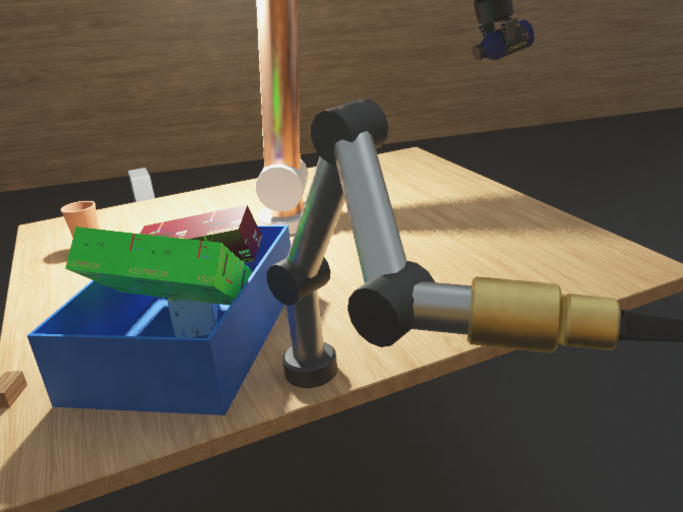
Need depth of the block at (6, 389) from the camera. Reply in plain English. The picture puts the block at (6, 389) at a depth of 90.0 centimetres.
Are the camera and the box at (158, 265) more than 200 centimetres apart? (yes/no) no
Camera-to-bottle at (498, 44) range? Reply in plain English. Seen from the camera, the bottle at (498, 44) lies at a depth of 122.4 centimetres.
The spot at pixel (148, 337) closer than 100 centimetres to the lens? (yes/no) yes
what is distance of the spot at pixel (650, 254) to the camera
Reply in plain English. The z-distance from the camera to the spot at pixel (650, 254) is 115.7 centimetres.
How long would a straight line from the bottle at (498, 44) to the box at (158, 265) be? Reply in plain English. The estimated distance from the box at (158, 265) to the bottle at (498, 44) is 80.6 centimetres.
Which is nearest the camera out of the spot at pixel (272, 217) and the spot at pixel (69, 386)? Reply in plain English. Out of the spot at pixel (272, 217) and the spot at pixel (69, 386), closest to the camera is the spot at pixel (69, 386).
